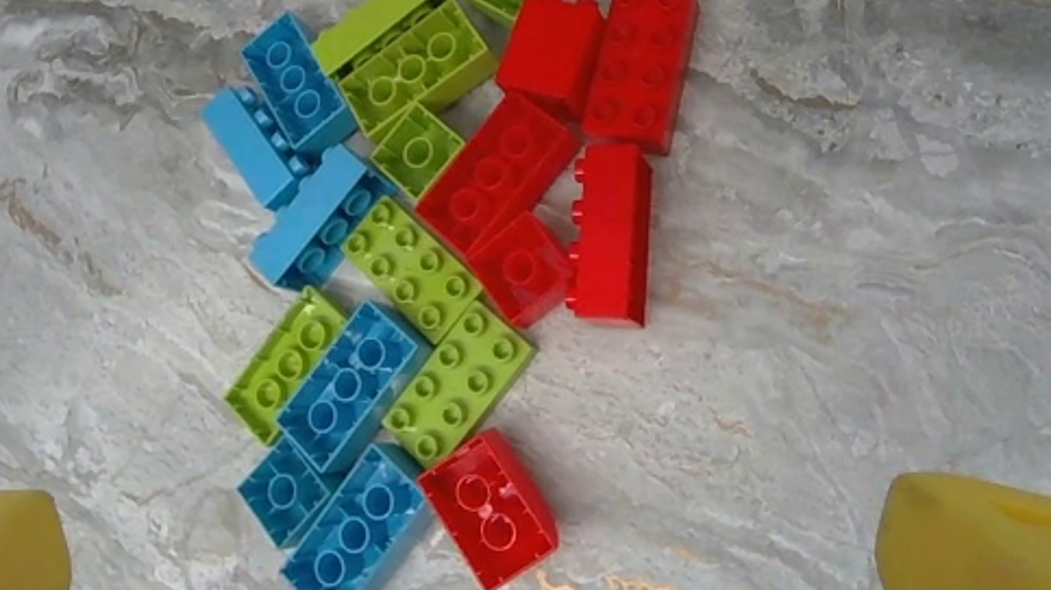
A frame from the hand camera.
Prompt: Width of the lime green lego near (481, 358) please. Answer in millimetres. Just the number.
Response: 32

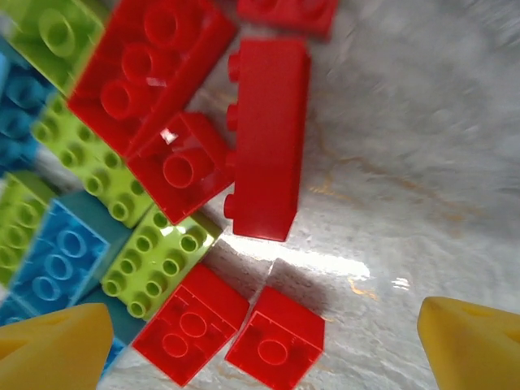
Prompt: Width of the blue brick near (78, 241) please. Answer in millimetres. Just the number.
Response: 34

